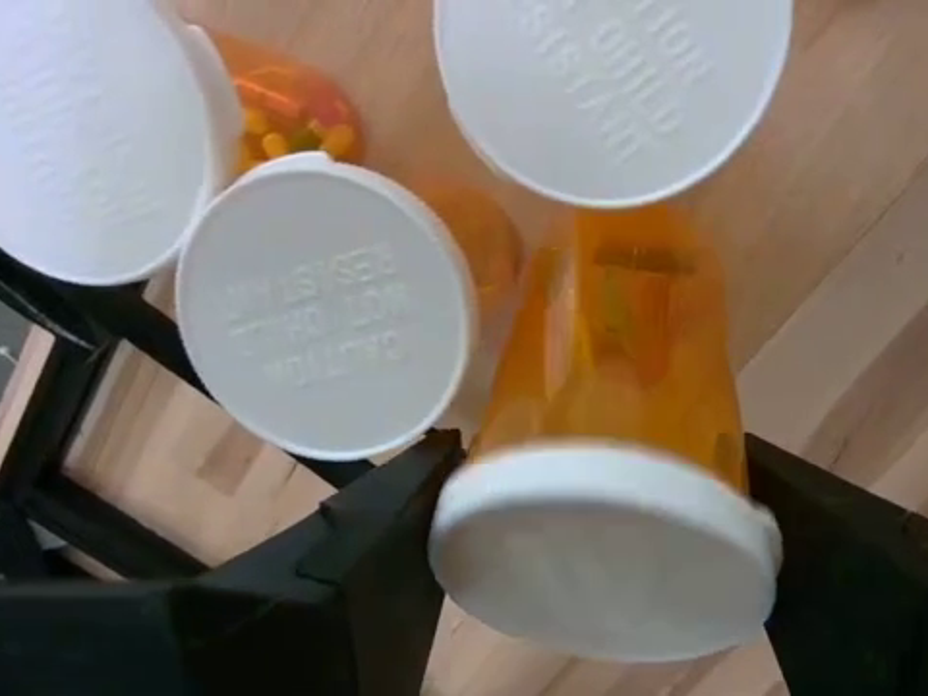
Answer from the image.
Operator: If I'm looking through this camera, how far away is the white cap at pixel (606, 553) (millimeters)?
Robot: 78 mm
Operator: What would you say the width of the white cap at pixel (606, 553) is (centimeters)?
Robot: 4 cm
